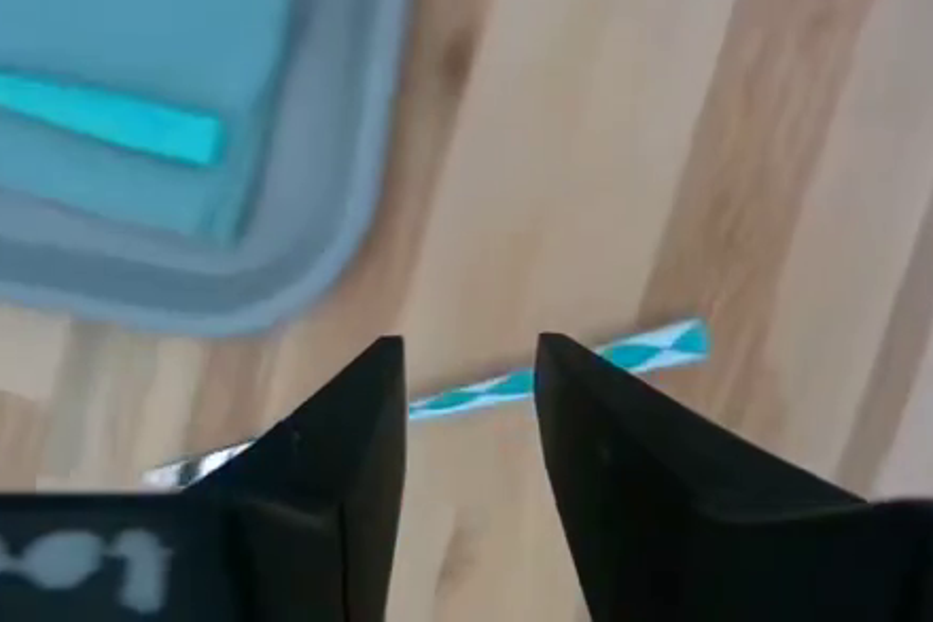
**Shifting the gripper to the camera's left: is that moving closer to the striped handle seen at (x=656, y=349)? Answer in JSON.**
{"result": "no"}

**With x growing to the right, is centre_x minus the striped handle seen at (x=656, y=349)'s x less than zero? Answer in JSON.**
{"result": "yes"}

